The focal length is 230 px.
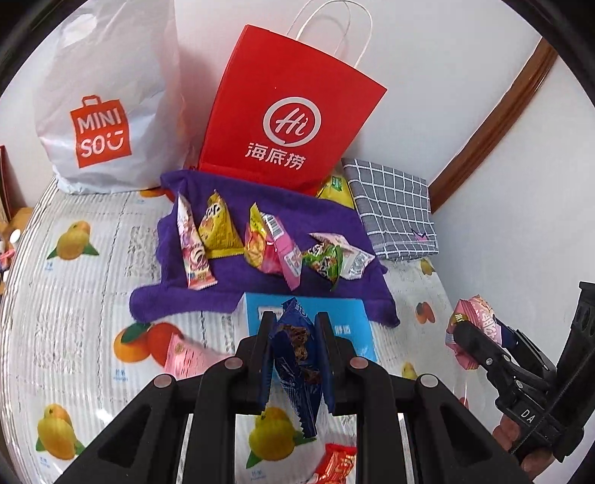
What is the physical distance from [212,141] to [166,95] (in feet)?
0.35

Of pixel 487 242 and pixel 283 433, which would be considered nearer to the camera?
pixel 283 433

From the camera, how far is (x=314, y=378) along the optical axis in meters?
0.09

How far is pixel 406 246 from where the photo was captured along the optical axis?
1.604ft

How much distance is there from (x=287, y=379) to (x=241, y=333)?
131 mm

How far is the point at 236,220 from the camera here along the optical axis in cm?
34.7

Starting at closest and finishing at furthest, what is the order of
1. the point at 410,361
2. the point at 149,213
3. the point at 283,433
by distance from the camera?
the point at 283,433
the point at 149,213
the point at 410,361

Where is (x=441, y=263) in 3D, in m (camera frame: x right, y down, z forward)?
(0.483, 0.064, 0.675)

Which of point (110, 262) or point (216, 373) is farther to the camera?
point (110, 262)

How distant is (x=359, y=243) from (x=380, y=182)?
195 millimetres

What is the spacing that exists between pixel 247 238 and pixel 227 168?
0.13 meters

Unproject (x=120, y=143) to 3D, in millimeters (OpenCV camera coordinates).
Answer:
(-223, -131, 213)

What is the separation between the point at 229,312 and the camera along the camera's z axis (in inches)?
9.91

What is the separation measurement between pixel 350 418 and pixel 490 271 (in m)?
0.61

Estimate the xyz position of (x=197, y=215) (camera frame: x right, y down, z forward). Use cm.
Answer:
(-14.7, -4.1, 31.9)

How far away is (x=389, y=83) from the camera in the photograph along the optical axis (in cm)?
38.3

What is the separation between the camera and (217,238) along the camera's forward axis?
279 mm

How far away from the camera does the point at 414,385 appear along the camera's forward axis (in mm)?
61

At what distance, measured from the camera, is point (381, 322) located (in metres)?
0.35

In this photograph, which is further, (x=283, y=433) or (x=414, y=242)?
(x=414, y=242)

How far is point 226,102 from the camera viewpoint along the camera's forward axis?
0.26 meters

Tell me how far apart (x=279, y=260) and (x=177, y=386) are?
0.21m

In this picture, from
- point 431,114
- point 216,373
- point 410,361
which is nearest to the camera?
point 216,373
